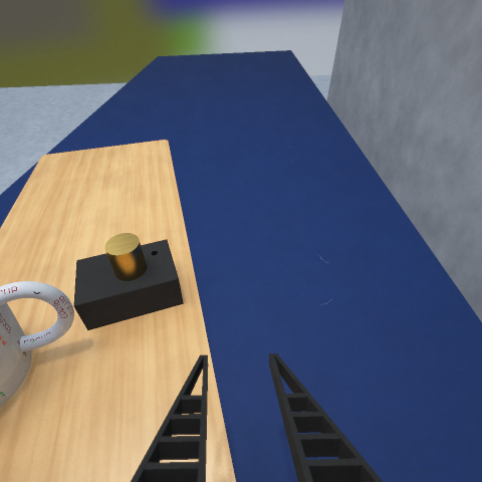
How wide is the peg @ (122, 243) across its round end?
2.5 centimetres
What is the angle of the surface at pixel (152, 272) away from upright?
89 deg
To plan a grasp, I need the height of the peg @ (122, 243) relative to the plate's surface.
2.7 centimetres
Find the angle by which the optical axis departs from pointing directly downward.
49 deg
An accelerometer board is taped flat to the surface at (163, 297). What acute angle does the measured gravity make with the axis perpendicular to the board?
90 deg
